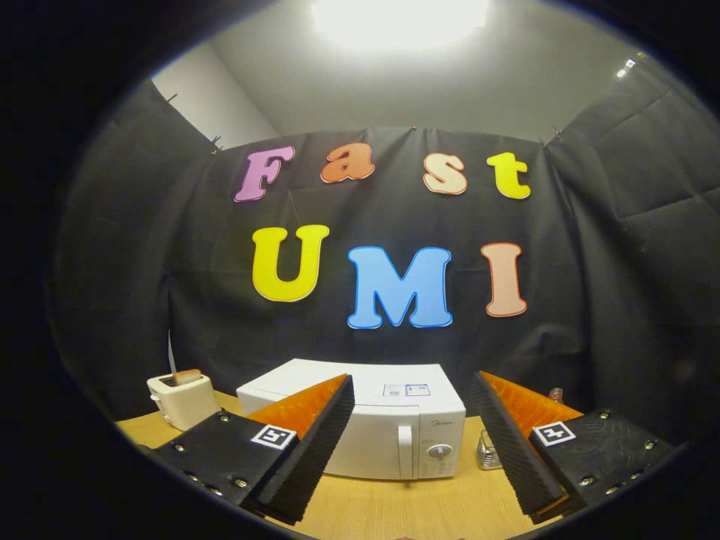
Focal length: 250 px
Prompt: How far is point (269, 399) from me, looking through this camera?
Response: 34.0 centimeters

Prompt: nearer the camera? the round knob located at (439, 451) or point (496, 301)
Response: the round knob located at (439, 451)

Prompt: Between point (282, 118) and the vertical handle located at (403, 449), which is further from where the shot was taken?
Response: point (282, 118)

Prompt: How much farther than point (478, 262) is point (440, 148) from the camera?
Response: 14.6 centimeters

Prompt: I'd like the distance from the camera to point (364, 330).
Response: 78.0 centimeters

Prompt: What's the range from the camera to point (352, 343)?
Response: 77.4 centimeters

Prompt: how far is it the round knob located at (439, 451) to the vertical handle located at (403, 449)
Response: 6.5 centimeters

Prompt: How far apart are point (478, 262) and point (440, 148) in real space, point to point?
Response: 61.0 centimeters

